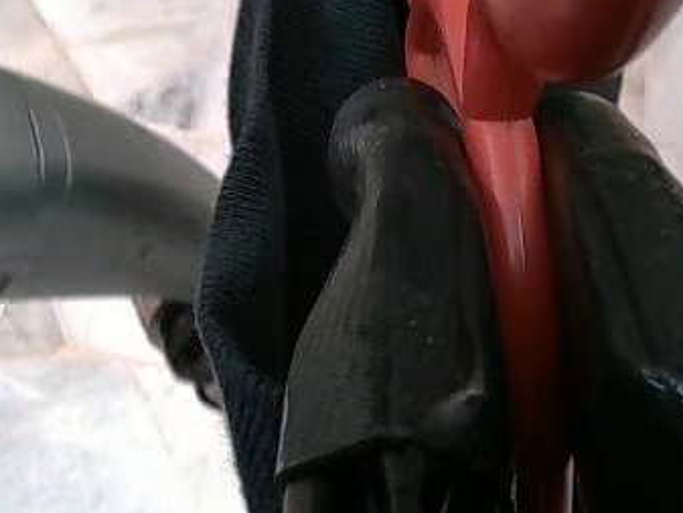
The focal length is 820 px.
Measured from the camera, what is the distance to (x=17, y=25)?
3.909 ft

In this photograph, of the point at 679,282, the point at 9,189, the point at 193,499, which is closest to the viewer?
the point at 679,282

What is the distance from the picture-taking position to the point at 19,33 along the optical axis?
1.18 m

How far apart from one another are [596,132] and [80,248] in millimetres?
309

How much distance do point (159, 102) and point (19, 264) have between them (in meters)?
0.77

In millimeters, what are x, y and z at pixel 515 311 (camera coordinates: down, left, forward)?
(5, -15, 70)

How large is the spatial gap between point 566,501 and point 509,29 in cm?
4.1

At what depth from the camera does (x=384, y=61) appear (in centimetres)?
11.3

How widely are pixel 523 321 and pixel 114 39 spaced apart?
3.788 ft

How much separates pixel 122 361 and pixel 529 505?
35.74 inches

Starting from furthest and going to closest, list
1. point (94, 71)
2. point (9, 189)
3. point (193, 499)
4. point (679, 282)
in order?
point (94, 71) → point (193, 499) → point (9, 189) → point (679, 282)

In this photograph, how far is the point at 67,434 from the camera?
3.031ft

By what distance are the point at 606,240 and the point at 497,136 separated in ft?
0.06

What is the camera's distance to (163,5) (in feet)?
3.74

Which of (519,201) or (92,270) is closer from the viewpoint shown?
(519,201)

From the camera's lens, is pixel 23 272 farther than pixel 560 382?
Yes

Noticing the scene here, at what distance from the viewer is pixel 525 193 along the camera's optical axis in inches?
2.93

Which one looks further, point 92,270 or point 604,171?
point 92,270

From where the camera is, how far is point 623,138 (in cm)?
7.3

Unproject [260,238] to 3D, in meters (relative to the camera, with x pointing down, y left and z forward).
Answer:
(-0.003, 0.011, 0.111)

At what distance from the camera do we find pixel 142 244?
379 mm

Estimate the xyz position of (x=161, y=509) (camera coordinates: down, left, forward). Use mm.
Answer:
(250, 177, 866)

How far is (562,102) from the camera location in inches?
3.08
